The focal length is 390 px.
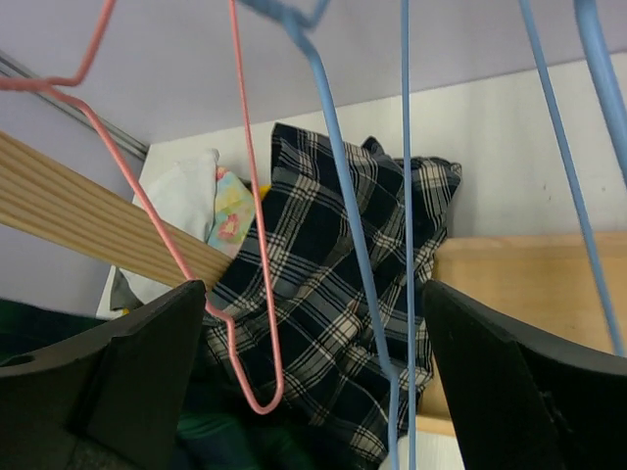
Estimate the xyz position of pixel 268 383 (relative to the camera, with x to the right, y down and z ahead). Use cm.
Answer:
(-5.4, 16.2, 42.9)

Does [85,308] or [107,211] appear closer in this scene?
[107,211]

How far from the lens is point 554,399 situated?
68 mm

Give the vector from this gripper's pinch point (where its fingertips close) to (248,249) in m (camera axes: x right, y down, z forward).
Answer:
(-0.068, -0.009, 0.237)

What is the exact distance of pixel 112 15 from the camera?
1.962ft

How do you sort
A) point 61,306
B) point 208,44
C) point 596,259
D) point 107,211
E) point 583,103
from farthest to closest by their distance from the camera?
point 61,306 > point 208,44 > point 583,103 > point 596,259 > point 107,211

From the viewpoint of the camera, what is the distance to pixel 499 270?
50.9 cm

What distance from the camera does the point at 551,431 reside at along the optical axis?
0.069 metres

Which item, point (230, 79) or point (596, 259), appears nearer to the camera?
point (596, 259)

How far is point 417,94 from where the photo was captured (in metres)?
0.678

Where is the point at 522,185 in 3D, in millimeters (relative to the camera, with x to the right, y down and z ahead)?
(292, -77, 543)

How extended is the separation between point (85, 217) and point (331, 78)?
20.68 inches

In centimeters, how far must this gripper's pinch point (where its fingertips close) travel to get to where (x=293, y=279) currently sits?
27.2

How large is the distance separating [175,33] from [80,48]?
8.11 inches

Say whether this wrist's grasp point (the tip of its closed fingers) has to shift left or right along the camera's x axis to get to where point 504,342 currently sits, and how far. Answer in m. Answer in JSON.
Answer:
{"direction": "right", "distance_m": 0.044}

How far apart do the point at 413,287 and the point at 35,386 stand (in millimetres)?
477

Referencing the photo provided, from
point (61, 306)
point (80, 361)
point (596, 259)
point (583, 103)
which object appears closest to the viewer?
point (80, 361)

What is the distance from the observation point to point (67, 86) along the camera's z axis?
2.590 feet

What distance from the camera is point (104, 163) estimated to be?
928 mm

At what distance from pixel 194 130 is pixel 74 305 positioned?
484 millimetres

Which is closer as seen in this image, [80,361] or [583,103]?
[80,361]

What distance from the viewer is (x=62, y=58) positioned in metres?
0.711

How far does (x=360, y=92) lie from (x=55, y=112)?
0.661 metres

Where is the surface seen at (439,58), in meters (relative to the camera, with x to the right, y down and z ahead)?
(0.191, -0.284, 0.598)

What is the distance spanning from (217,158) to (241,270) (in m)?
0.395

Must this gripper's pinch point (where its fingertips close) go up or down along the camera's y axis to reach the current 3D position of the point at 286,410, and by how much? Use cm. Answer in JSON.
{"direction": "down", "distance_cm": 17.7}

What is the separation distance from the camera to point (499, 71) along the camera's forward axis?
611mm
